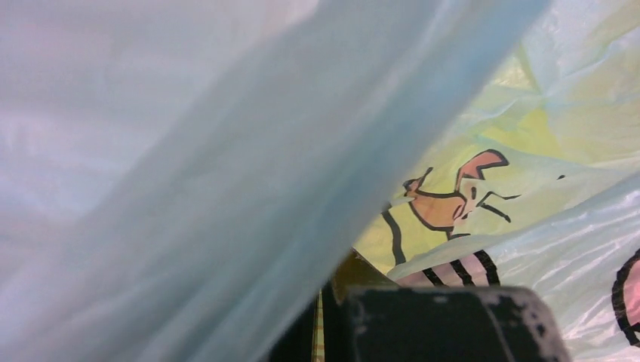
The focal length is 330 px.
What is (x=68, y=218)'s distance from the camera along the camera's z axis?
0.537 feet

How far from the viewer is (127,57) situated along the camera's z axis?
16.4cm

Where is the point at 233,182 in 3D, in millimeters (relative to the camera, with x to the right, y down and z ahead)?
(-49, 0, 174)

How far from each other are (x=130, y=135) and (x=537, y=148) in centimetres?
23.1

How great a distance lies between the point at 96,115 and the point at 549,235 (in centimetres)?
27.3

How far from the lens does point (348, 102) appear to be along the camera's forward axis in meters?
0.182

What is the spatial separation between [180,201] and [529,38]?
8.50 inches

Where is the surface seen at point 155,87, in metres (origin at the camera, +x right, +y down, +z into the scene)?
(-0.088, -0.049, 0.168)

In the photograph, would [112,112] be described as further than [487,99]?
No

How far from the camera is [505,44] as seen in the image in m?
0.188

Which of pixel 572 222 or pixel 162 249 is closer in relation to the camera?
pixel 162 249

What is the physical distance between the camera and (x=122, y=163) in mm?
168

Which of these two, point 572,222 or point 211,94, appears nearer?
point 211,94

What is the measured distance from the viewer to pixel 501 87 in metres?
0.190

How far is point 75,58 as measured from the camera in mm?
159

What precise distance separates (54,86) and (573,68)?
28.0cm

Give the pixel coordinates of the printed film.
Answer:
[453,204]

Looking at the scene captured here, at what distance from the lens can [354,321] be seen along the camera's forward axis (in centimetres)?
3.5
